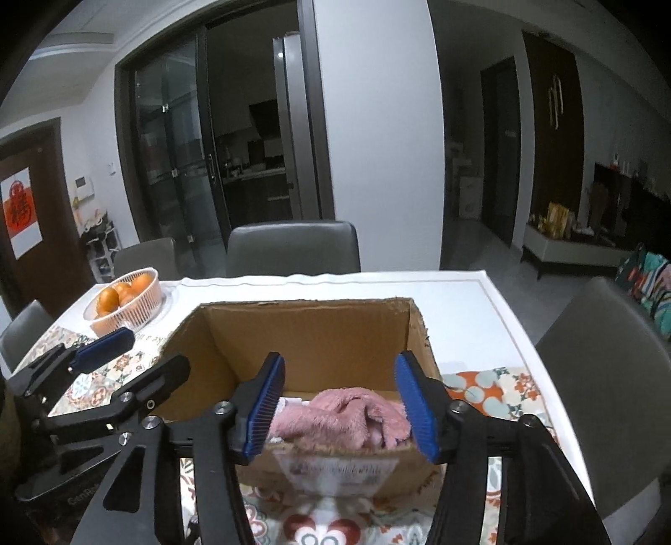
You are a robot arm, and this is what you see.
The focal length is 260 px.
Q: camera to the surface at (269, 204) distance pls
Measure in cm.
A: 322 centimetres.
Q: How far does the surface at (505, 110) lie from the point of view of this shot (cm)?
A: 184 centimetres.
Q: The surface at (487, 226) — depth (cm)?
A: 286 centimetres.
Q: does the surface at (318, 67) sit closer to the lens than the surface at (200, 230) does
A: Yes.
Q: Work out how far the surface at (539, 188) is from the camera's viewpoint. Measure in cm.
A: 165 centimetres.
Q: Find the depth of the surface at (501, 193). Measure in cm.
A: 239 centimetres.
